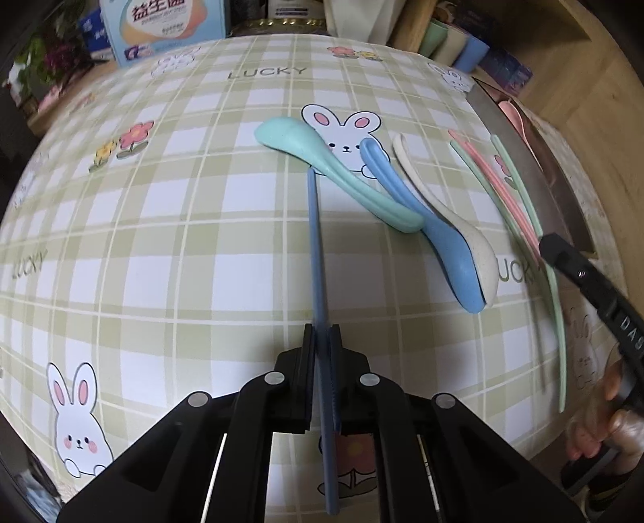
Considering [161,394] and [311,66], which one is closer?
[161,394]

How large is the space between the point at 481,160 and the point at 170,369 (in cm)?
31.2

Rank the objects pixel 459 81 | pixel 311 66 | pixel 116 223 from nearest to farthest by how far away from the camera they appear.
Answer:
pixel 116 223, pixel 311 66, pixel 459 81

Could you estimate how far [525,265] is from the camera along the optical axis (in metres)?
0.168

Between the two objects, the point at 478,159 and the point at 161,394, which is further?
the point at 478,159

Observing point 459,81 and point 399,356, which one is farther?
point 459,81

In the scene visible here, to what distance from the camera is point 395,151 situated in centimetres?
18.5

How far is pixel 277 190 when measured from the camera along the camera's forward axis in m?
0.160

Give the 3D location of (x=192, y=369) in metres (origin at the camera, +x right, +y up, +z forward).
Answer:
(-0.071, -0.057, 0.116)

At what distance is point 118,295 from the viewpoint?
0.400 ft

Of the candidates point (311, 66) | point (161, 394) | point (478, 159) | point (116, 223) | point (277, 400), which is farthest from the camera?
point (311, 66)

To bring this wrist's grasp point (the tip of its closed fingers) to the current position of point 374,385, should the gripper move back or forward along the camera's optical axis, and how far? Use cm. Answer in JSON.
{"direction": "back", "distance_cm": 5.7}

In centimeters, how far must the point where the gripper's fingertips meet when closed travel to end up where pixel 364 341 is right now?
2.6

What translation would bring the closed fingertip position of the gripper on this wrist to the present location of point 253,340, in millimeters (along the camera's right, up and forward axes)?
(-36, -5, -4)

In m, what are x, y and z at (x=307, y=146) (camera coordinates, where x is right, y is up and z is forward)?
(-0.009, 0.085, 0.158)

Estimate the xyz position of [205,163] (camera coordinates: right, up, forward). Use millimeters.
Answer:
(-87, 79, 162)

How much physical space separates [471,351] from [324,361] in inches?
3.98

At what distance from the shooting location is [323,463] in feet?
0.348

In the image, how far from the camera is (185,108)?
0.185 m

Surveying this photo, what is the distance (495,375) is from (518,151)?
0.792 ft

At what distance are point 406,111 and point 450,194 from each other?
11.2 centimetres

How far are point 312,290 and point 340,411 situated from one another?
0.261ft

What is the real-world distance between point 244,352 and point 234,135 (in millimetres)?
165

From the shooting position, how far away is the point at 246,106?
190 mm

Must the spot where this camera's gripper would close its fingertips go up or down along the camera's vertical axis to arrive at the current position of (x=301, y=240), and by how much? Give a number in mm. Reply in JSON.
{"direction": "up", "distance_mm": 51}

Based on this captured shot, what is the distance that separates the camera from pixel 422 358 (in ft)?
0.436

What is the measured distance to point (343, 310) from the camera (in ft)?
0.453
